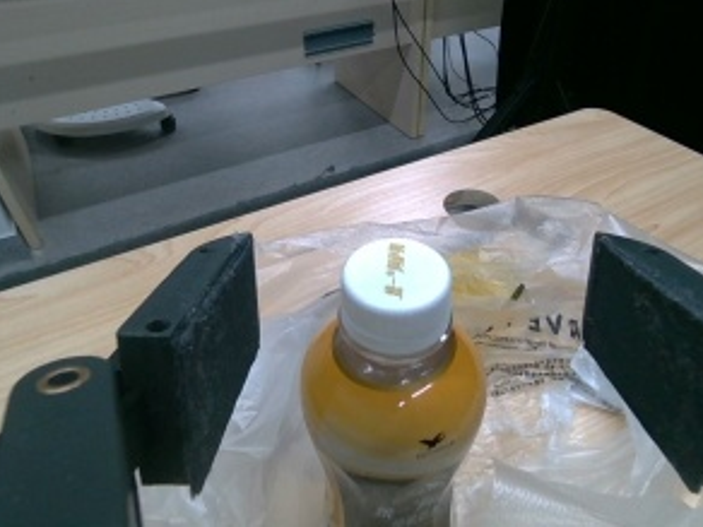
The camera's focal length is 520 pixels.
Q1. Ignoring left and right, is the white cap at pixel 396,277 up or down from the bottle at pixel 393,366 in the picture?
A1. up

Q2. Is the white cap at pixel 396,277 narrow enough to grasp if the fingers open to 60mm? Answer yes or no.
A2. yes

